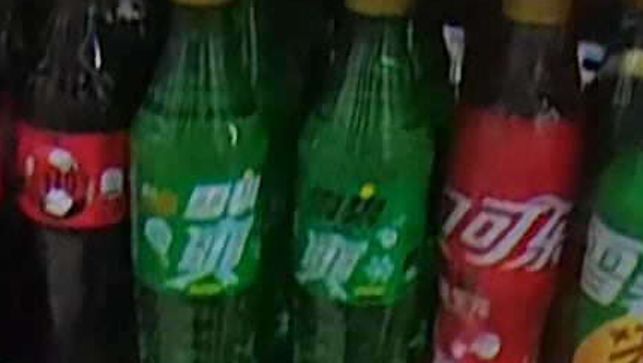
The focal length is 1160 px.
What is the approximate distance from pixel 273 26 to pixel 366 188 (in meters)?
0.103

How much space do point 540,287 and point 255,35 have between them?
177 mm

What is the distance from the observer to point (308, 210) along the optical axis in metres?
0.514

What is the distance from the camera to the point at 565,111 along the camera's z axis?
1.700 feet

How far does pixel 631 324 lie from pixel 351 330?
129 millimetres

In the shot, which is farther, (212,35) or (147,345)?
(147,345)

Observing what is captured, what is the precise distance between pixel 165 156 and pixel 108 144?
1.43 inches

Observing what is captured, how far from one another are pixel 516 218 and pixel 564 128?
1.90 inches

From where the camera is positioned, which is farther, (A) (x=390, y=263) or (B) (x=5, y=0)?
(B) (x=5, y=0)

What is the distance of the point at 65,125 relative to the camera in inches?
20.94

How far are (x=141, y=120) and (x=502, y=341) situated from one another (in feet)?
0.641

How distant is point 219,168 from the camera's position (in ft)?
1.645

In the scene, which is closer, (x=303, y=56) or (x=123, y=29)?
(x=123, y=29)

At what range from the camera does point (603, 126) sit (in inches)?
20.75

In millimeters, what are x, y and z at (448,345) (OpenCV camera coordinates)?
(61, 78, 549)

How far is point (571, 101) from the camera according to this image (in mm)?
518

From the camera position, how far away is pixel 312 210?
511 mm

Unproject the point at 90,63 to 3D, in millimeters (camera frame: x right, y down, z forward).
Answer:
(-105, -53, 526)

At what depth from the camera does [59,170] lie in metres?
0.520

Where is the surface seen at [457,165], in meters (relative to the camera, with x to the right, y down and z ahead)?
(0.064, -0.007, 0.542)

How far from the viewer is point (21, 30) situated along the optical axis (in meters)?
0.569
